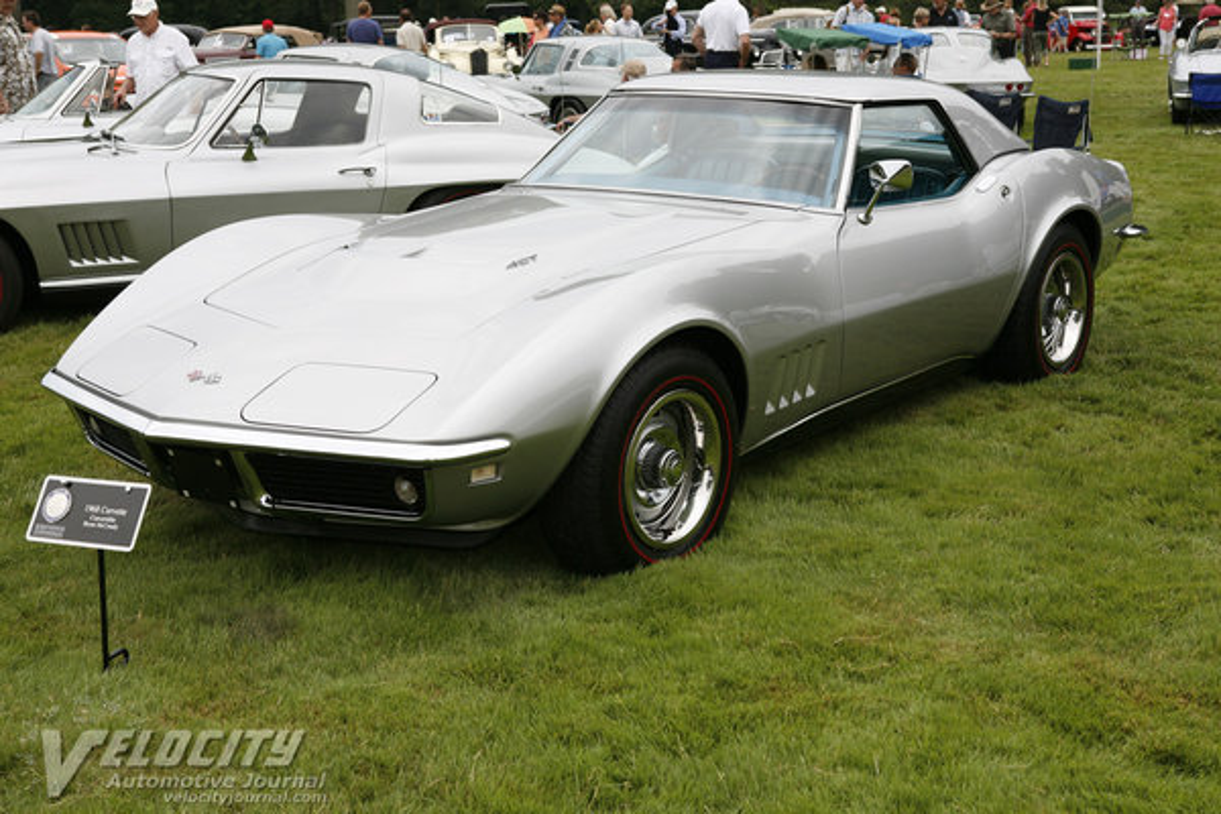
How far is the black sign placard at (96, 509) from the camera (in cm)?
306.6
